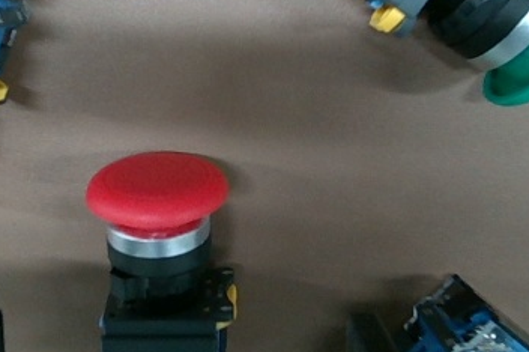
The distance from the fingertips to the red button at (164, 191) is 4.0cm.
